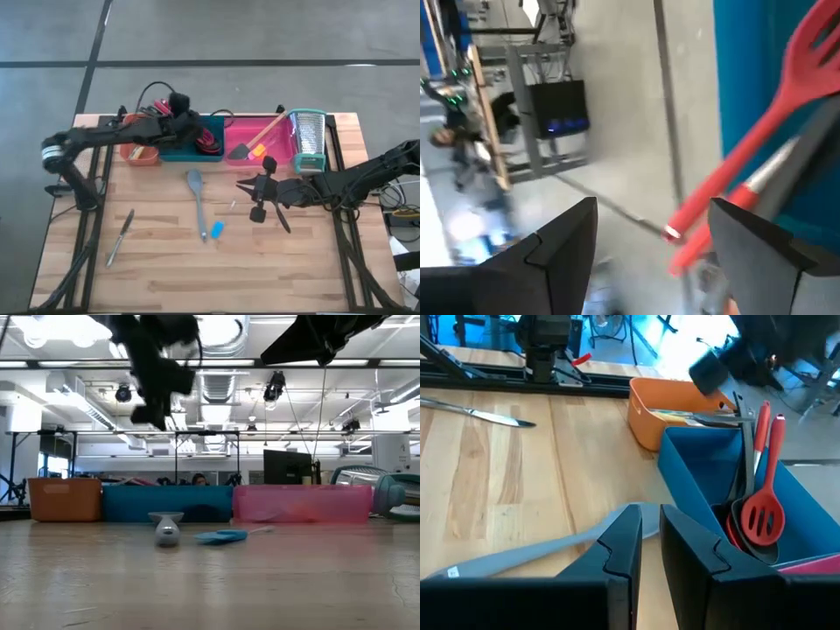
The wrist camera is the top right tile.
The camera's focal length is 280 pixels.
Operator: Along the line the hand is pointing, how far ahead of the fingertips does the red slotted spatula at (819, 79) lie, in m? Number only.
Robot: 0.108
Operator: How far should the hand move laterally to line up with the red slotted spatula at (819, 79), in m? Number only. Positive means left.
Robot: -0.123
